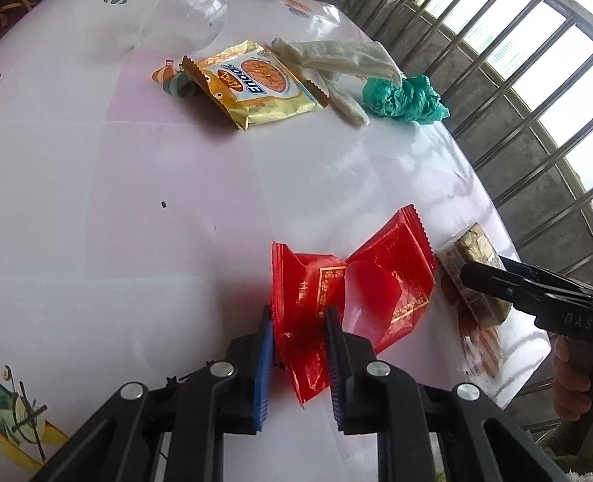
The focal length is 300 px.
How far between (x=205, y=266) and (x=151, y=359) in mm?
49

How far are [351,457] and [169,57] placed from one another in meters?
0.297

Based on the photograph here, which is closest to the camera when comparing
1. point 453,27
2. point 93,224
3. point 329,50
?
point 93,224

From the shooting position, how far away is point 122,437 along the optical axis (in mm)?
47

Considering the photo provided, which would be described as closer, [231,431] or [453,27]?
[231,431]

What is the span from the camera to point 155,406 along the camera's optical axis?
65 mm

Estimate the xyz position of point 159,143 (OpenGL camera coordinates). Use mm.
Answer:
(-79, 56, -151)

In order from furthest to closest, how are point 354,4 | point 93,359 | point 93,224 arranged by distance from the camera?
point 354,4, point 93,224, point 93,359

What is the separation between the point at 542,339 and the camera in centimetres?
24.5

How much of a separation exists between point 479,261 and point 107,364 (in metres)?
0.230

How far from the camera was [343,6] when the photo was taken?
4.426ft

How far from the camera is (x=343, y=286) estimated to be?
0.128 m

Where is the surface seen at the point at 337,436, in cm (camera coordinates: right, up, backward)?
(1.9, -9.1, -11.5)

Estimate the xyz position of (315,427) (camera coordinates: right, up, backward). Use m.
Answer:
(0.008, -0.084, -0.114)

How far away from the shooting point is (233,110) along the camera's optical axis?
0.173m

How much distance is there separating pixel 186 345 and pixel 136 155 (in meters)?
0.104

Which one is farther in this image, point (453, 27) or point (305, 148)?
point (453, 27)

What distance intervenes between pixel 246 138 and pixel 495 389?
0.873ft

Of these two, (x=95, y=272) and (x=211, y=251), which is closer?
(x=95, y=272)

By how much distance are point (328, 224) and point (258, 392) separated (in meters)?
0.121

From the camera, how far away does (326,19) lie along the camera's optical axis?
1.468 ft

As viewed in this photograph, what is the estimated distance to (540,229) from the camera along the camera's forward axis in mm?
648

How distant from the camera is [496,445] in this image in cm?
4.6
